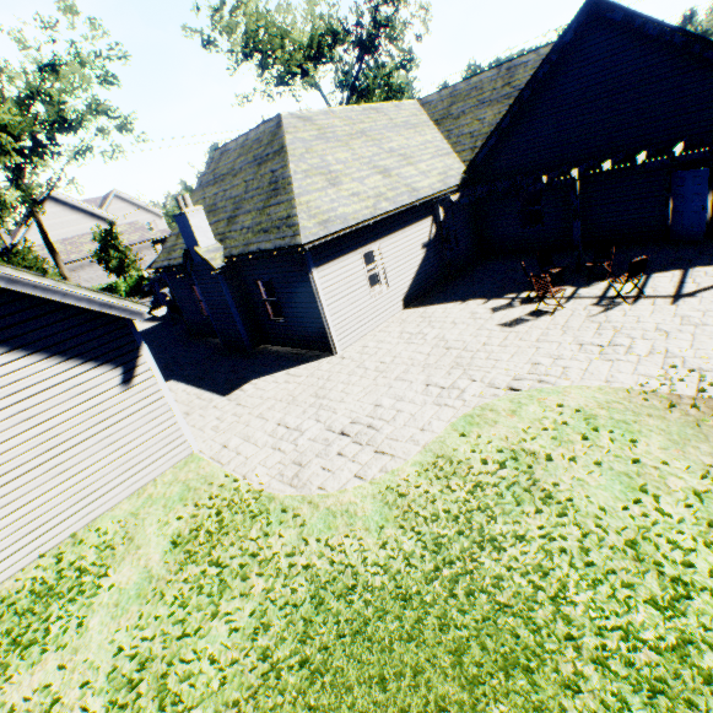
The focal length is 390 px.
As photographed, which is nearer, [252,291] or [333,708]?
[333,708]

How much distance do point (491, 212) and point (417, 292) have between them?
5678mm

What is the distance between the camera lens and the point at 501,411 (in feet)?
24.3

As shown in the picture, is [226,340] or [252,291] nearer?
[252,291]

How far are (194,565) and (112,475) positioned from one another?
3114mm

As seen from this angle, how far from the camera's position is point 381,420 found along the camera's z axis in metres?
8.21

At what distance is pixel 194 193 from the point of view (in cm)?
1859

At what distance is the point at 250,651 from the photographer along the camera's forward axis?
4.67 meters

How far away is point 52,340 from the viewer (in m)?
6.95

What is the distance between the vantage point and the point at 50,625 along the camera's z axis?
18.9 feet

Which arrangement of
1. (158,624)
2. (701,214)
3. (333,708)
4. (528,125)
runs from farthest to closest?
(528,125) > (701,214) > (158,624) > (333,708)

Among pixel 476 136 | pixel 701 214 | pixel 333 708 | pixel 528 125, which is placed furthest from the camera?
pixel 476 136

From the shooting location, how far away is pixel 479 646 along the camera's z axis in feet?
13.3

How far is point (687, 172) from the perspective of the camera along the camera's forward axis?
12.2 metres

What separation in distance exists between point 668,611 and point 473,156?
17460 mm

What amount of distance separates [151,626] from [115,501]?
347cm

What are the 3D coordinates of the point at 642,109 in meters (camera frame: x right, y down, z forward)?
(9.17, -7.92, 12.34)

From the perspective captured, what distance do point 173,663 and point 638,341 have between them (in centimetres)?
971

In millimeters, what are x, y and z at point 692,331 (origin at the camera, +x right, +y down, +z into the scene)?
(6953, -517, 8092)

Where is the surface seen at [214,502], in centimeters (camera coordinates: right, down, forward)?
(-255, 261, 714)

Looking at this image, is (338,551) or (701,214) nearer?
(338,551)

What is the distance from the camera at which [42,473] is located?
23.2 ft

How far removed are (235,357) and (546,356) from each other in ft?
33.8
